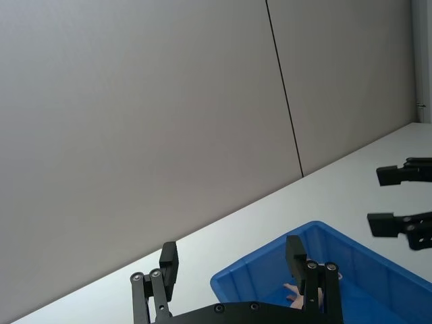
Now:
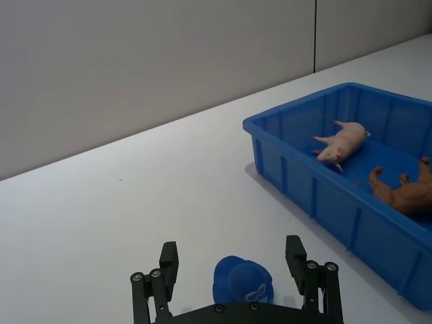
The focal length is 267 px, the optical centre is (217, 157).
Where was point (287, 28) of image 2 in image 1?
[267, 145]
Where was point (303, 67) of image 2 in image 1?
[290, 173]
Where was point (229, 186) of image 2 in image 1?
out of view
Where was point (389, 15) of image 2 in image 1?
[366, 114]
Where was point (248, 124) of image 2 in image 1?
[213, 284]
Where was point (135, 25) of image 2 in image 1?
[125, 173]
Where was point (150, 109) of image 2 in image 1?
[144, 238]
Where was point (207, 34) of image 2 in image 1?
[191, 166]
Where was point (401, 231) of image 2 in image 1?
out of view
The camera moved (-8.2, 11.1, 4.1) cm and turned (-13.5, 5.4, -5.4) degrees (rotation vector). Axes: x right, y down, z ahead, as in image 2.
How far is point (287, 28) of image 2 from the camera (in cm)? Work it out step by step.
Same point in image 1: (267, 145)
Lens distortion: small
With the camera's turn undone = (267, 145) rotated by (13.5, -5.4, 5.4) degrees = (247, 85)
Disparity in y = 85 - 28 = 57 px
Pixels from centre = 85 - 157 = -72 px
Depth = (focal length × move down - pixels from centre × move ahead) / disparity = (267 × 11.1 - (-72) × 4.1) / 57 = (2963.7 - (-295.2)) / 57 = 3258.9 / 57 = 57.2 cm
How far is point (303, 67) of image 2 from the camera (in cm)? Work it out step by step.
Same point in image 1: (290, 173)
Lens distortion: small
With the camera's turn undone = (290, 173) rotated by (13.5, -5.4, 5.4) degrees = (265, 116)
Disparity in y = 116 - 67 = 49 px
Pixels from centre = 116 - 157 = -41 px
Depth = (focal length × move down - pixels from centre × move ahead) / disparity = (267 × 11.1 - (-41) × 4.1) / 49 = (2963.7 - (-168.1)) / 49 = 3131.8 / 49 = 63.9 cm
